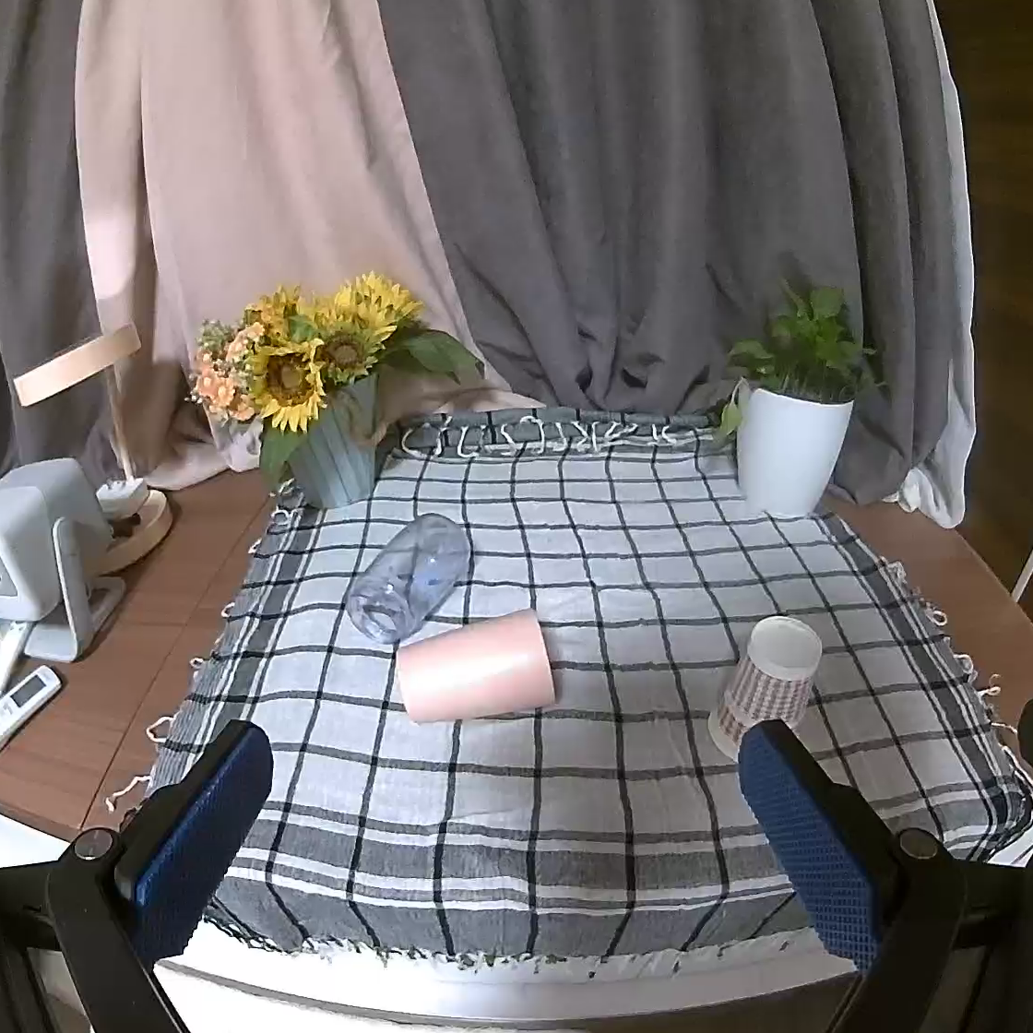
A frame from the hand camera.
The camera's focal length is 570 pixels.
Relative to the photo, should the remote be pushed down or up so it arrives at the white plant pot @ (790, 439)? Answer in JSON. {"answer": "up"}
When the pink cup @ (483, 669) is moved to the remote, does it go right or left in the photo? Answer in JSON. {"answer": "left"}
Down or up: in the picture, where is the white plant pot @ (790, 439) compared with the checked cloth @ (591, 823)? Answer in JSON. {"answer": "up"}
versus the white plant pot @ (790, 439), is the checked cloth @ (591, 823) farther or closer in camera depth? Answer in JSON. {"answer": "closer"}
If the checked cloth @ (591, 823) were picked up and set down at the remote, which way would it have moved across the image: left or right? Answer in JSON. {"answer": "left"}
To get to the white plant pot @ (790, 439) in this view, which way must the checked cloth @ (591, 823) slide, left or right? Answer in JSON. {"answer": "right"}
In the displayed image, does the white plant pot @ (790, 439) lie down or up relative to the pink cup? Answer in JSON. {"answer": "up"}
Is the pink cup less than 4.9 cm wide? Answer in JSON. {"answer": false}
